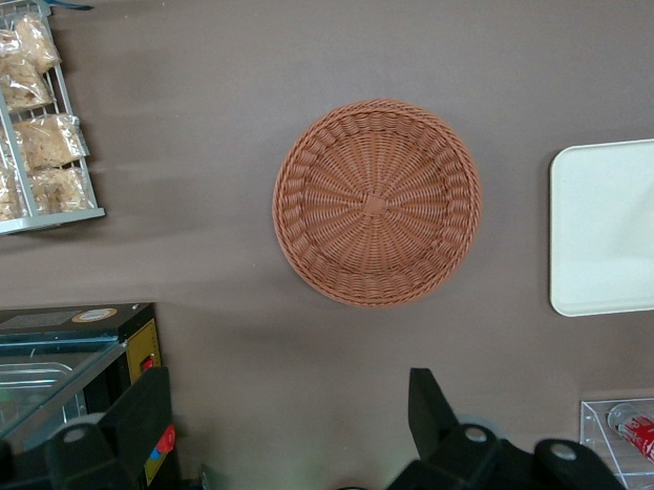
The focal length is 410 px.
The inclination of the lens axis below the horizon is 80°.
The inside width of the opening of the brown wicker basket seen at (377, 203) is 10.5 inches.
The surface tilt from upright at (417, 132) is 33°.
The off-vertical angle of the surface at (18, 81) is 64°.
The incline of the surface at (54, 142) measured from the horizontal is 1°.
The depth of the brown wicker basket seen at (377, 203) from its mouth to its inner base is 1.8 inches.
